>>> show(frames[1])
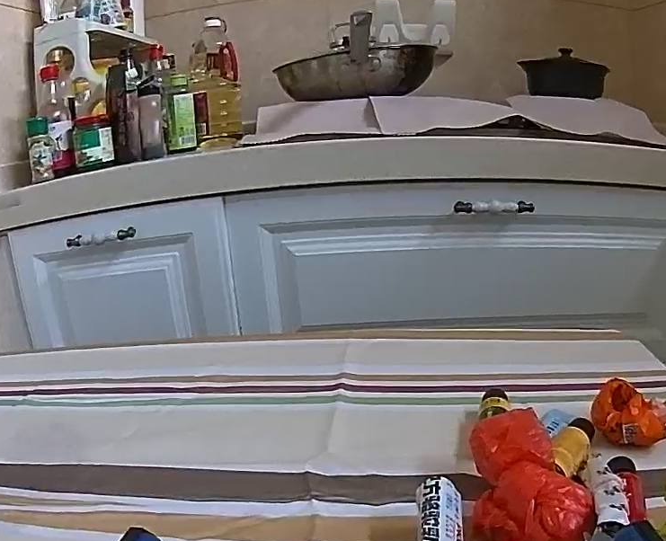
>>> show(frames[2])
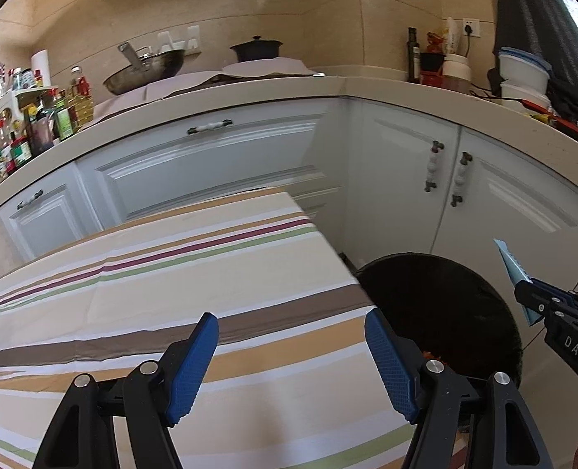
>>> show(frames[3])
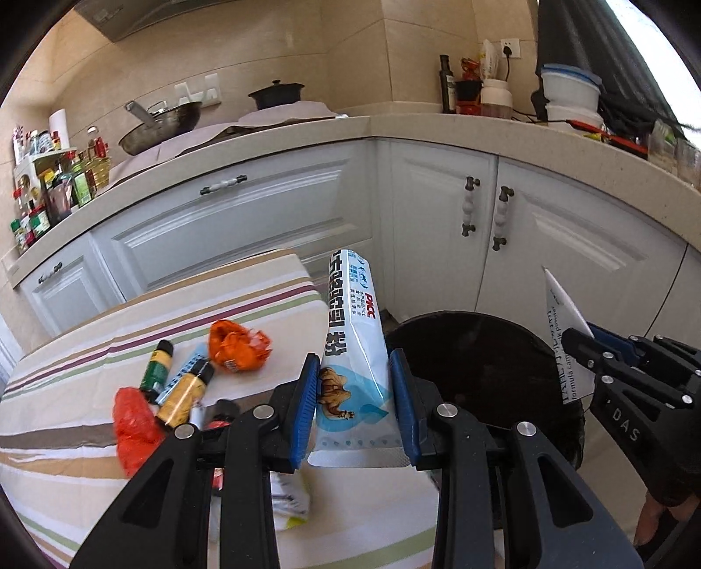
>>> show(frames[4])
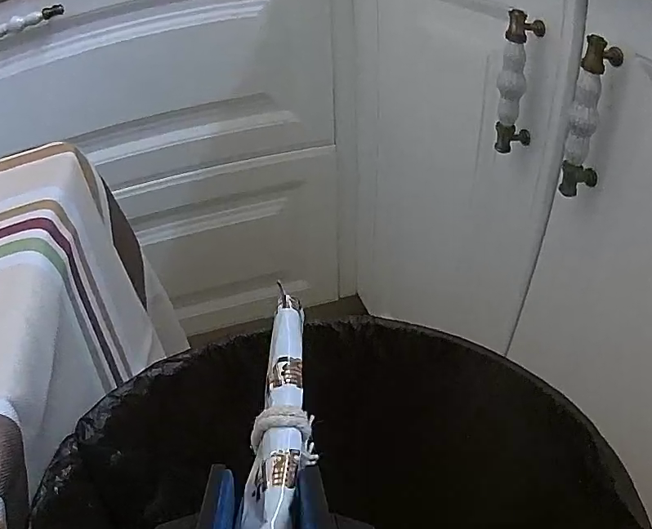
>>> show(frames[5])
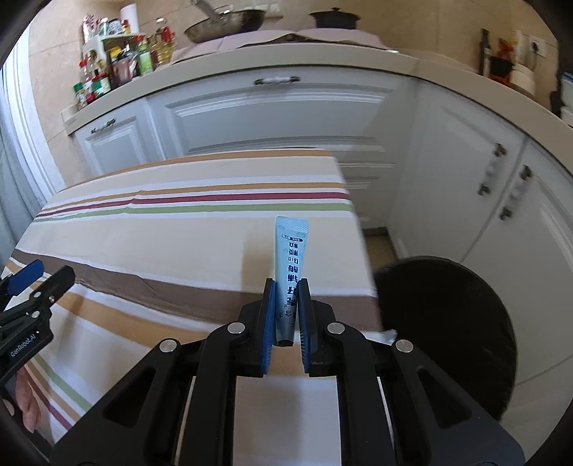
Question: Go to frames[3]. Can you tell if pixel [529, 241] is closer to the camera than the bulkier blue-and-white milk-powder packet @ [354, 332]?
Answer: No.

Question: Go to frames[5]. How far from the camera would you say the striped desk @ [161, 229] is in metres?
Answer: That's 0.218 m.

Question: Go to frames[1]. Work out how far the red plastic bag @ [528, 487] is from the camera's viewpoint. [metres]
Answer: 0.238 m or so.

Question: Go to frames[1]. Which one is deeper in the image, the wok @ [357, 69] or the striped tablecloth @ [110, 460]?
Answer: The wok.

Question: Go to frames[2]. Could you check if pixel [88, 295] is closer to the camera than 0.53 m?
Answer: Yes.

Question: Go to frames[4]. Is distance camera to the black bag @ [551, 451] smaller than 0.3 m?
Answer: Yes.

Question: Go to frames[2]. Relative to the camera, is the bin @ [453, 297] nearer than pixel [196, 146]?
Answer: Yes.

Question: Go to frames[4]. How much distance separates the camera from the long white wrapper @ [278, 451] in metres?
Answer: 0.112 m.

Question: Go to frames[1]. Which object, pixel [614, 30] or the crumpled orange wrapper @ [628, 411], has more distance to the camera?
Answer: I'd go with pixel [614, 30].

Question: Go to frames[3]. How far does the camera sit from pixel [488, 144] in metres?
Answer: About 0.345 m.

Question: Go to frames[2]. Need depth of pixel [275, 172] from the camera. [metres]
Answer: About 0.751 m from the camera.

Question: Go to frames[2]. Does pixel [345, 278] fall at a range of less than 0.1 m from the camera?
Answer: No.

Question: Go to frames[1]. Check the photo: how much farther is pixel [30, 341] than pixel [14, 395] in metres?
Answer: by 0.402 m

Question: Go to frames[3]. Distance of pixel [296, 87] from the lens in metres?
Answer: Its depth is about 0.696 m.

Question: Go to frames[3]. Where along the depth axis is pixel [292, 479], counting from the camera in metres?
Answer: 0.125 m, roughly.

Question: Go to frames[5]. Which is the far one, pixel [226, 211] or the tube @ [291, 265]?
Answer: Looks like pixel [226, 211].

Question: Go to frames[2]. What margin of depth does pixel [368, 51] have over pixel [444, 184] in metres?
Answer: Roughly 0.199 m.

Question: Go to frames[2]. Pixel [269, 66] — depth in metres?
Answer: Looks like 0.651 m.

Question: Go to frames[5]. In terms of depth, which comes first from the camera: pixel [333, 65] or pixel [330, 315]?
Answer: Pretty sure it's pixel [330, 315].

